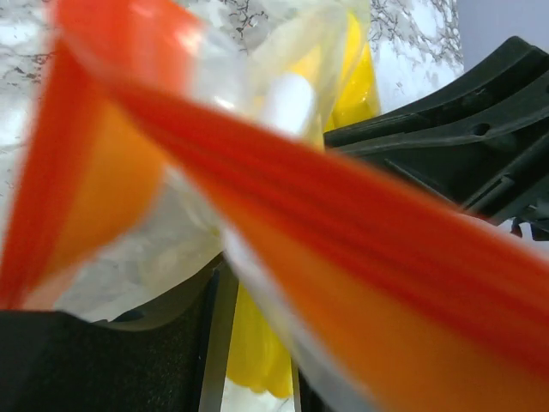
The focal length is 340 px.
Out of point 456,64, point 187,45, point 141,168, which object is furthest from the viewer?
point 456,64

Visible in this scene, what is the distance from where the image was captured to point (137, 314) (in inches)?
2.89

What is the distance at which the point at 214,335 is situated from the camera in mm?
91

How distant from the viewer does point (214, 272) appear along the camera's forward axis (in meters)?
0.11

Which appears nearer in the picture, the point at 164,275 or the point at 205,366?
the point at 205,366

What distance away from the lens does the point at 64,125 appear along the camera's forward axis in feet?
0.47

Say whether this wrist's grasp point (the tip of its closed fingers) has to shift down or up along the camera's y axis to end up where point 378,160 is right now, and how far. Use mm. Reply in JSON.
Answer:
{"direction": "up", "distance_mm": 45}

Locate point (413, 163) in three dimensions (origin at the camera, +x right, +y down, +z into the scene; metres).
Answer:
(0.074, -0.026, 0.183)

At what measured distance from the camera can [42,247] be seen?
13.4cm

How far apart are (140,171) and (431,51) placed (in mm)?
427

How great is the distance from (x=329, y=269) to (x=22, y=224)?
0.12m

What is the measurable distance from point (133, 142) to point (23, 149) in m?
0.04

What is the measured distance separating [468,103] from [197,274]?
0.553 ft

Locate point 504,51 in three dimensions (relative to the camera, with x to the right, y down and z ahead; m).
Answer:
(0.121, -0.085, 0.177)

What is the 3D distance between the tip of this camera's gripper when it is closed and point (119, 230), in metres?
0.07

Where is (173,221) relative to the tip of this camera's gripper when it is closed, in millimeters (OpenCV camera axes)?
(-47, -13, 25)

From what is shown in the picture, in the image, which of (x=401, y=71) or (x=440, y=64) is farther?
(x=440, y=64)

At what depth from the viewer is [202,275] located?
0.10 meters

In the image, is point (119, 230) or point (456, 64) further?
point (456, 64)

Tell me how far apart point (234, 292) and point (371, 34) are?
302 mm

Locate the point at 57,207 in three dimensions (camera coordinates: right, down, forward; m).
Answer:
(-0.092, -0.001, 0.139)

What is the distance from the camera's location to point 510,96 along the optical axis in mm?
164

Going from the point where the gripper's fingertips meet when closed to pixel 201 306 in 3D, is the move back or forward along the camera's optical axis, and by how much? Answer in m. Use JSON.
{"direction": "back", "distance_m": 0.068}

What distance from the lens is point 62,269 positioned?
140 mm

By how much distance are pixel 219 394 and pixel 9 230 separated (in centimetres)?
10.3

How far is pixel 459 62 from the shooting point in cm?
51.9

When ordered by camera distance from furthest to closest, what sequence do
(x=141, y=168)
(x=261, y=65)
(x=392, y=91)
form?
1. (x=392, y=91)
2. (x=261, y=65)
3. (x=141, y=168)
